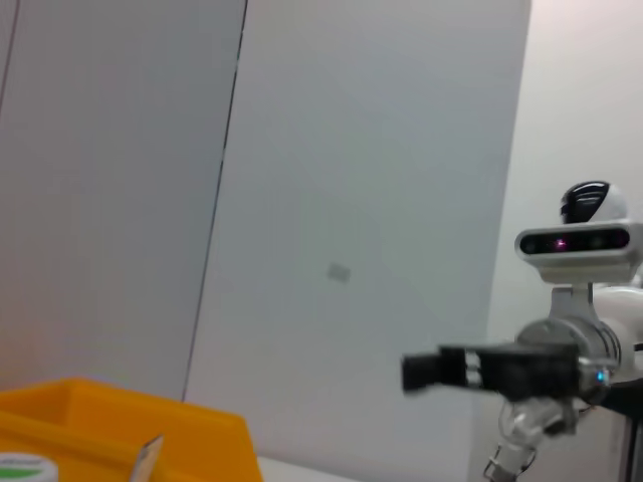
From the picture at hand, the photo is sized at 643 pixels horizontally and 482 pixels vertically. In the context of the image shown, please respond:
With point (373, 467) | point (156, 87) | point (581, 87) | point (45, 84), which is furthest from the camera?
point (581, 87)

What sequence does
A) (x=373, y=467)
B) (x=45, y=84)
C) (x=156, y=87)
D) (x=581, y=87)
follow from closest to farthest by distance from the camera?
1. (x=45, y=84)
2. (x=156, y=87)
3. (x=373, y=467)
4. (x=581, y=87)

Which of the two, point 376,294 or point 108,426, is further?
point 376,294

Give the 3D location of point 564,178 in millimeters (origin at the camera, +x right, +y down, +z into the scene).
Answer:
(888, -234, 2199)

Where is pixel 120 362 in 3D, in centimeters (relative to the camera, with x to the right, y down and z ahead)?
(-22.2, 13.6, 70.5)

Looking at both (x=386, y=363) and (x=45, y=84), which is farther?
(x=386, y=363)

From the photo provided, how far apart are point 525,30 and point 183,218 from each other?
510mm

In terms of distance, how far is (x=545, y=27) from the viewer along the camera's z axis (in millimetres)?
2237

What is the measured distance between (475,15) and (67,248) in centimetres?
59.1

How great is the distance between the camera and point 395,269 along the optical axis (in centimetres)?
81.5

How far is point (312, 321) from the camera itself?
83.2 cm

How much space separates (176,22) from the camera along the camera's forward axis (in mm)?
725

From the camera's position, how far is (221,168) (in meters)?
0.878

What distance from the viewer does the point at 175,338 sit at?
2.693 ft

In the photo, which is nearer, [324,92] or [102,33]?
[102,33]

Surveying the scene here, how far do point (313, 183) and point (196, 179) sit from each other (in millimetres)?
160

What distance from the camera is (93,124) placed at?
2.001ft

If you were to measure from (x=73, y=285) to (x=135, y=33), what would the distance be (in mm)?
273

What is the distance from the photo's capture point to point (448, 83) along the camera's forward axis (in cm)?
81.9

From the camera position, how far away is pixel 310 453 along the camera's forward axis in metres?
0.817

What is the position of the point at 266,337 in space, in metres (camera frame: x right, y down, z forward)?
(-0.066, 0.130, 0.844)

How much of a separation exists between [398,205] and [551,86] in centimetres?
166.4

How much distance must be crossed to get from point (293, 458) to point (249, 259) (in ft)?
0.901
